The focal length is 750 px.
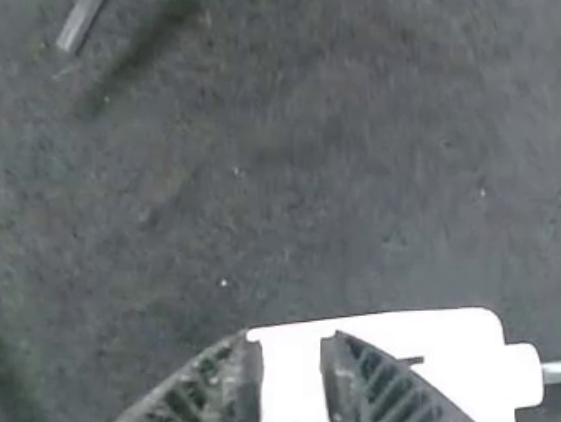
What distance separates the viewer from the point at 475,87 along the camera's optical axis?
15.6 cm

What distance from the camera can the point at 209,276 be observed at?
15.1cm

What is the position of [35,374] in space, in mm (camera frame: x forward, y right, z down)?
(149, -47, 32)

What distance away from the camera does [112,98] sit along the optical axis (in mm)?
158

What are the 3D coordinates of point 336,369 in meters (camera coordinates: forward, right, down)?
(0.121, 0.009, 0.026)

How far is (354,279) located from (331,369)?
0.030m

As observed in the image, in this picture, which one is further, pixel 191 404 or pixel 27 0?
pixel 27 0

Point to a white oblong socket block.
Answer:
[422,358]

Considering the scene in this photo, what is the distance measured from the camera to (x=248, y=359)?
12.2cm

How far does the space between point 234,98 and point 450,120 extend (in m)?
0.045

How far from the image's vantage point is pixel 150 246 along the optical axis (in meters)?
0.153

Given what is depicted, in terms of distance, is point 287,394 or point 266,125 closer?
point 287,394

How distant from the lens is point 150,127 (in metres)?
0.157

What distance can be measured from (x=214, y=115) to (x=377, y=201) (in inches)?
1.48

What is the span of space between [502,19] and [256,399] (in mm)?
95

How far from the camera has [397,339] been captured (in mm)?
142

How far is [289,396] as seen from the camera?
0.411 ft
